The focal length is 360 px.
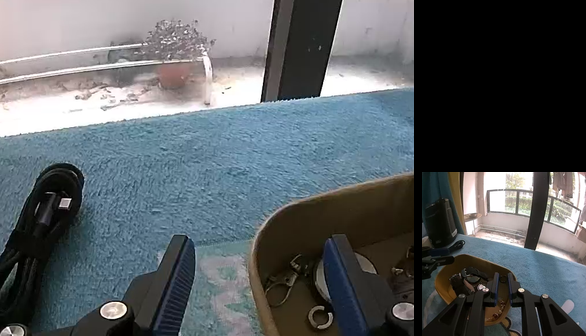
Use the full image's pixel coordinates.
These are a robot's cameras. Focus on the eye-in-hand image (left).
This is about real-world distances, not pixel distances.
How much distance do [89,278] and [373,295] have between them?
149 millimetres

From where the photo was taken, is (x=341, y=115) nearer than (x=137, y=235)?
No

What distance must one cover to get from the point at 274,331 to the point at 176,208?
12.0cm

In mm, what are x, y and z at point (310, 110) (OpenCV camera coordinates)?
(89, -49, 295)

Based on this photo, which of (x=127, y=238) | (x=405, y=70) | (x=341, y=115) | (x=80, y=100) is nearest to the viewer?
(x=127, y=238)

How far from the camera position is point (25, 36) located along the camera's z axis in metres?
1.475

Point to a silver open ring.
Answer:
(320, 317)

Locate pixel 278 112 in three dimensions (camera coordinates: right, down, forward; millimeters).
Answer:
(60, -46, 292)

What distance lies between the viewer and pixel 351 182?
9.20 inches

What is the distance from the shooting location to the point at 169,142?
0.864 feet

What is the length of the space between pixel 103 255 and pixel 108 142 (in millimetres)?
99

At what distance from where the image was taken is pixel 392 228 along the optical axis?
182mm

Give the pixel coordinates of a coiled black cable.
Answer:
[31, 234]

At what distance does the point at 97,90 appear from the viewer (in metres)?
1.581

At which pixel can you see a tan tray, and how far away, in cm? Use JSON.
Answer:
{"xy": [379, 193], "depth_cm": 16.3}

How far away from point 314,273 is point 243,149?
0.116 metres

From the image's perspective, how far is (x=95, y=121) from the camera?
143.8 centimetres

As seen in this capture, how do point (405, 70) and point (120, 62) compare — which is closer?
point (120, 62)

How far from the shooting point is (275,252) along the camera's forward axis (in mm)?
160

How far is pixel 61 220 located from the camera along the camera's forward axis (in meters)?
0.192
